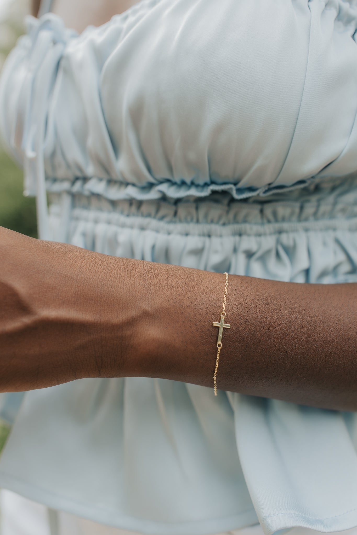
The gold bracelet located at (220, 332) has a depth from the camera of 19.5 cm.
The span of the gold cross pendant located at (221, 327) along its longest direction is 1.3 cm.
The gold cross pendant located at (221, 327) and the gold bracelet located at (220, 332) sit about 0.2 cm from each other.
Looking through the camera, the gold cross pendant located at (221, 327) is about 19.5 cm away.
